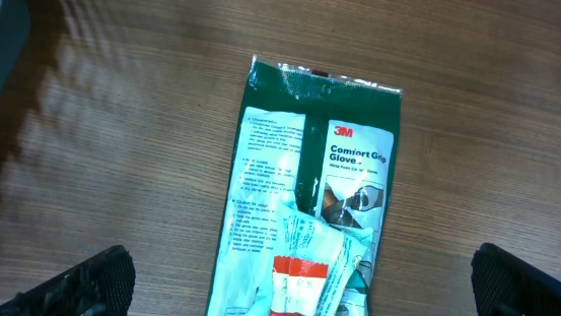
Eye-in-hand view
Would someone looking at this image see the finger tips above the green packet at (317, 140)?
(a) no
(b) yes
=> (a)
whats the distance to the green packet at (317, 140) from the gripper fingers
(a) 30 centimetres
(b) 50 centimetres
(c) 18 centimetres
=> (c)
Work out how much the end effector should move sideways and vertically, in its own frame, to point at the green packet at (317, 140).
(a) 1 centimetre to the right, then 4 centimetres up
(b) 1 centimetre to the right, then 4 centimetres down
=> (b)
